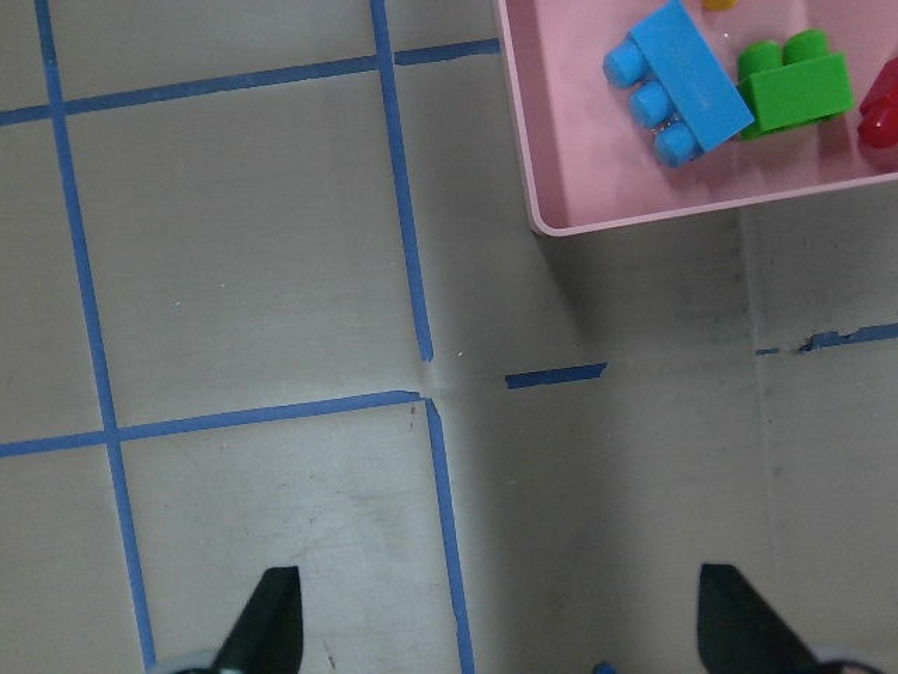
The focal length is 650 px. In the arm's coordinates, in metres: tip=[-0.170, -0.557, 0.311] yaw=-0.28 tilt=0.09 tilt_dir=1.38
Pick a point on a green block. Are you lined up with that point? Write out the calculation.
Green block: pixel (796, 84)
Going straight down, the gripper lands at: (477, 407)
Gap right in the image ≈ 0.214 m
Gap up in the image ≈ 0.215 m
Image right, in the arm's axes = (cos(yaw), sin(yaw)) = (cos(-0.28), sin(-0.28)) = (0.961, -0.276)
Image up, in the arm's axes = (-sin(yaw), cos(yaw)) = (0.276, 0.961)
Move = gap right × image right + gap up × image up = 0.214 × (0.961, -0.276) + 0.215 × (0.276, 0.961) = (0.265, 0.148) m
New position = tip + move = (-0.170, -0.557) + (0.265, 0.148) = (0.095, -0.409) m
Length of the move = √(0.265² + 0.148²) = 0.304 m
Lined up (within 0.02 m)? 0.304 ≥ 0.02, so no
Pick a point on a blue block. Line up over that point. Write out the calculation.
Blue block: pixel (665, 52)
Going straight down, the gripper lands at: (477, 407)
Gap right in the image ≈ 0.128 m
Gap up in the image ≈ 0.236 m
Image right, in the arm's axes = (cos(yaw), sin(yaw)) = (cos(-0.28), sin(-0.28)) = (0.961, -0.276)
Image up, in the arm's axes = (-sin(yaw), cos(yaw)) = (0.276, 0.961)
Move = gap right × image right + gap up × image up = 0.128 × (0.961, -0.276) + 0.236 × (0.276, 0.961) = (0.188, 0.191) m
New position = tip + move = (-0.170, -0.557) + (0.188, 0.191) = (0.018, -0.366) m
Length of the move = √(0.188² + 0.191²) = 0.268 m
Lined up before moving (within 0.02 m)? 0.268 ≥ 0.02, so no
